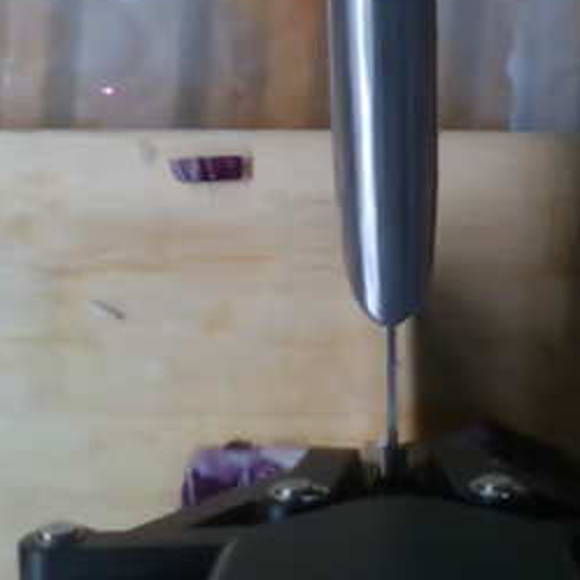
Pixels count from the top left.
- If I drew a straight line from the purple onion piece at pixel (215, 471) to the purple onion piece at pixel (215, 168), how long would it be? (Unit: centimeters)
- Roughly 8.2 centimeters
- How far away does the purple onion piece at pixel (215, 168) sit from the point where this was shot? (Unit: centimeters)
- Roughly 28.7 centimeters
